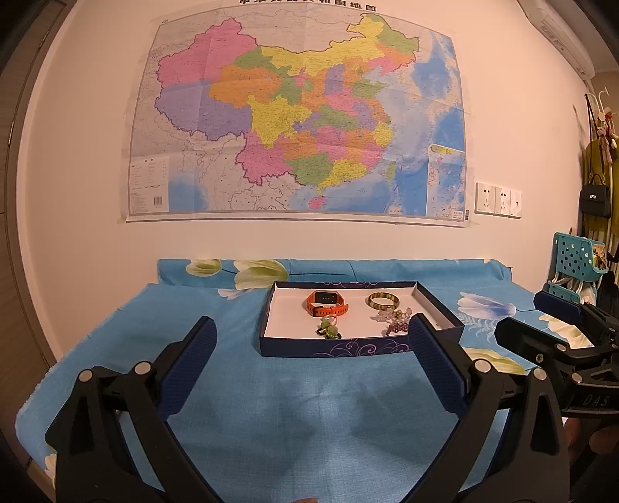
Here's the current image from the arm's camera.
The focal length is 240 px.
1. What distance is there between the green charm at x=329, y=328 and the large map at x=302, y=116? I need it in m. A rough figure will do.
0.43
2. What distance is there between the cloth-covered table at x=294, y=418 and the shallow dark-blue box at x=333, y=347? I need it in m. A rough figure will do.
0.11
3. What distance is there between pixel x=187, y=373 and pixel x=495, y=126? I need it in m. A rough figure will do.
0.87
4. What distance is there between pixel x=185, y=317 and pixel x=495, y=220? I need it in m. A rough figure will do.
0.83
